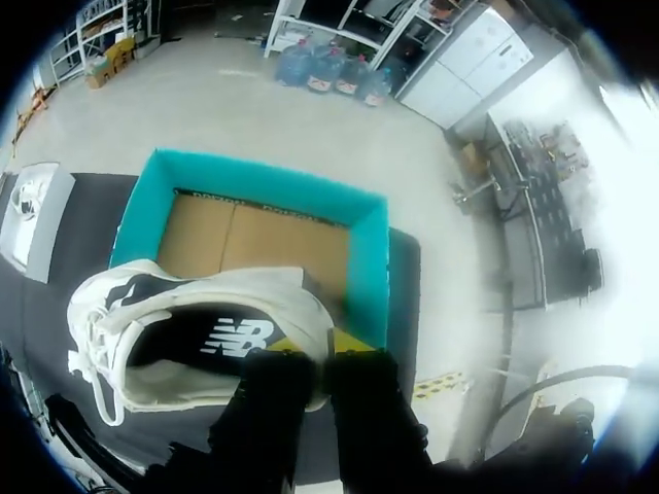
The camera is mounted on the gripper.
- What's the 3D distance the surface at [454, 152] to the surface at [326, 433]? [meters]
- 3.043 m.
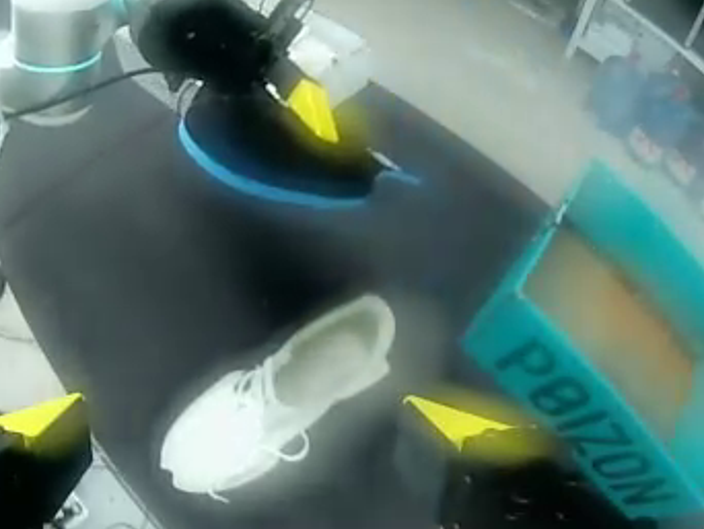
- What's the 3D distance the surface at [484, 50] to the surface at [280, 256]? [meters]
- 2.270 m.
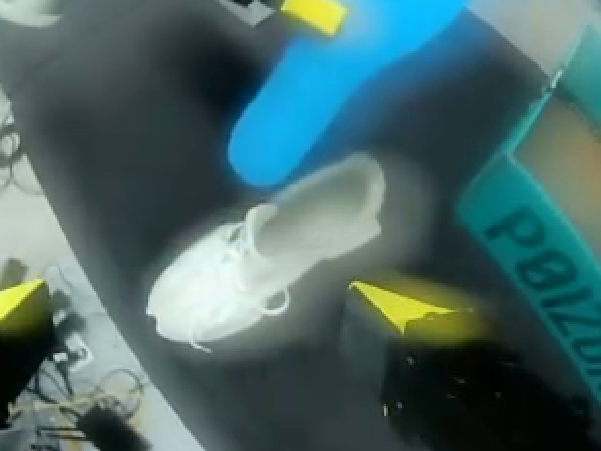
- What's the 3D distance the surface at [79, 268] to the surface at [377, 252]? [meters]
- 0.965 m.
